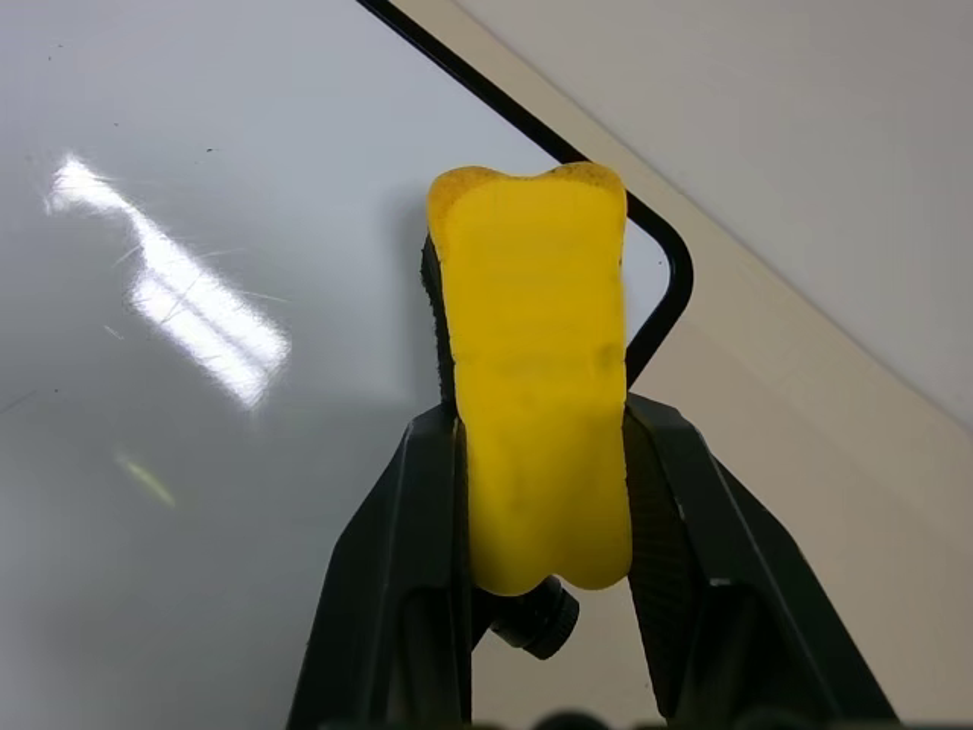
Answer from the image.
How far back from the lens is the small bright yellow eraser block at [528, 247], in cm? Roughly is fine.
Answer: Approximately 9 centimeters
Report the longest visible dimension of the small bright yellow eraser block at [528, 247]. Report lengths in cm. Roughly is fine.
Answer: Approximately 6 centimeters
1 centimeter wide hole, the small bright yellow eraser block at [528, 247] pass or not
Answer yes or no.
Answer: No
